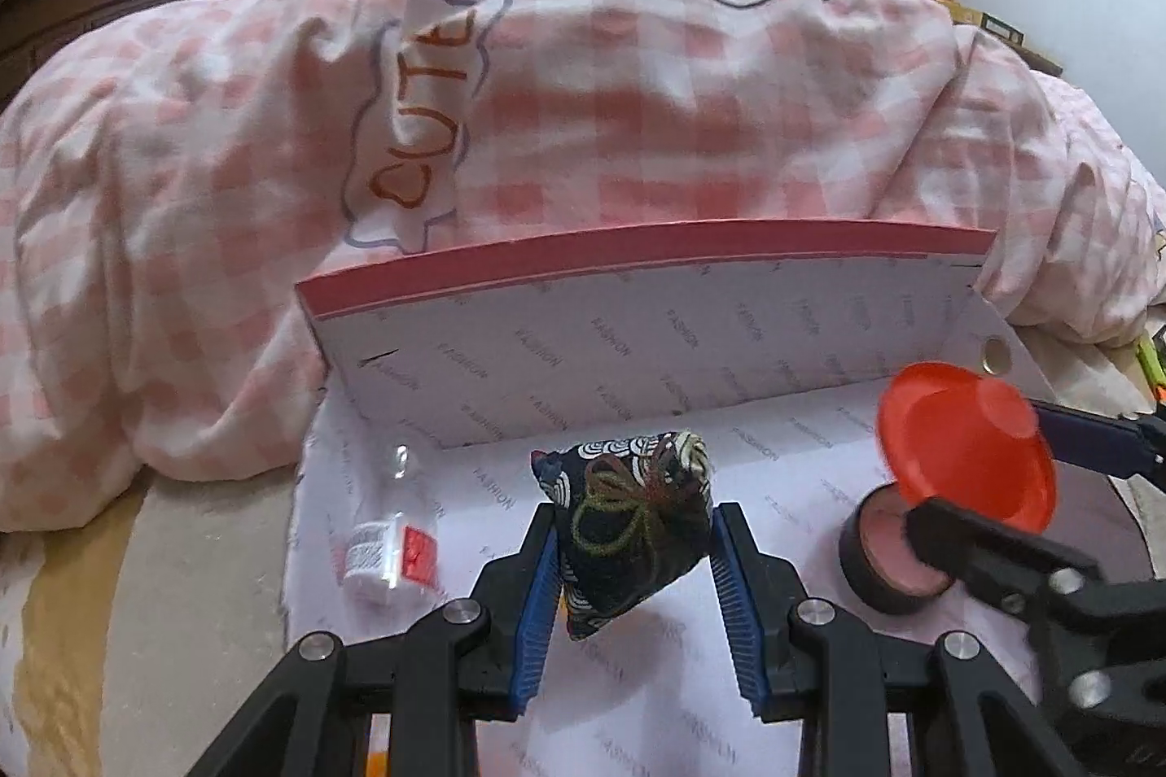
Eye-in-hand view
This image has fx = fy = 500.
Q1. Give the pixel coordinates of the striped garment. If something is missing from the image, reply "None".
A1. None

Q2. How far from the camera would you say the heaped pink checked quilt near (626,111) is in cm? Round it. Spell it out. If something is missing from the image, reply "None".
A2. Sixteen centimetres

Q3. For this image, determine the depth of the dark patterned beanbag. Give it in cm. Round it. Spell it out. If something is missing from the image, reply "None".
A3. Ten centimetres

Q4. For this image, determine the depth of the open box near (650,347). Give it in cm. Round it. Spell it out. If something is missing from the image, reply "None".
A4. Eighteen centimetres

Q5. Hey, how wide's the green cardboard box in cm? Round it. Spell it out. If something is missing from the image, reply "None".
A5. None

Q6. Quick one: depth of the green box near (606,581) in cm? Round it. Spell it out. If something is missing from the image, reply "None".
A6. None

